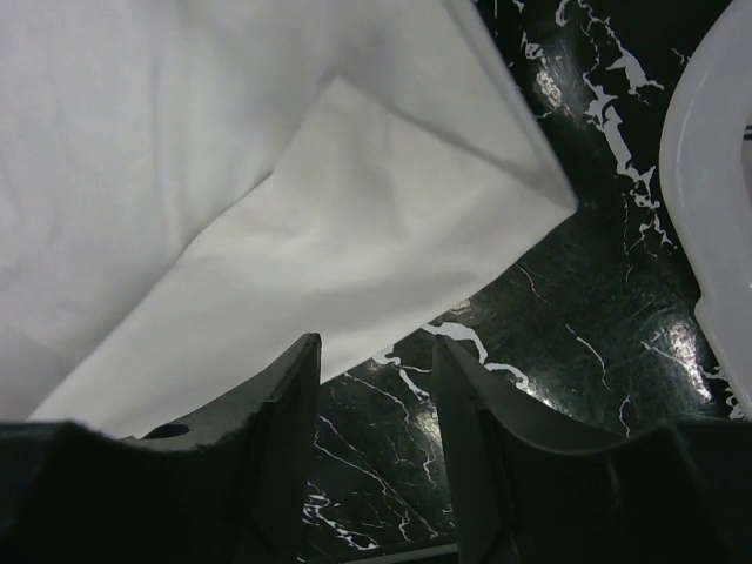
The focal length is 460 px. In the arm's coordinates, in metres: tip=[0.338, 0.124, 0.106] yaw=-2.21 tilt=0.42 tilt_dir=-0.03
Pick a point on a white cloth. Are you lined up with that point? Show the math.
White cloth: at (147, 112)
Spot straight below the gripper: (422, 235)
Error right in the picture ~ -0.140 m
Error up in the picture ~ 0.053 m
Picture right, in the arm's axes = (cos(yaw), sin(yaw)) = (cos(-2.21), sin(-2.21)) = (-0.597, -0.803)
Picture up, in the arm's axes = (-sin(yaw), cos(yaw)) = (0.803, -0.597)
Move = error right * picture right + error up * picture up = -0.140 * (-0.597, -0.803) + 0.053 * (0.803, -0.597) = (0.126, 0.081) m
Target = tip + move = (0.338, 0.124) + (0.126, 0.081) = (0.464, 0.205) m
Length of the move = sqrt(0.126**2 + 0.081**2) = 0.150 m
Lined up (within 0.02 m)? 0.150 >= 0.02, so no
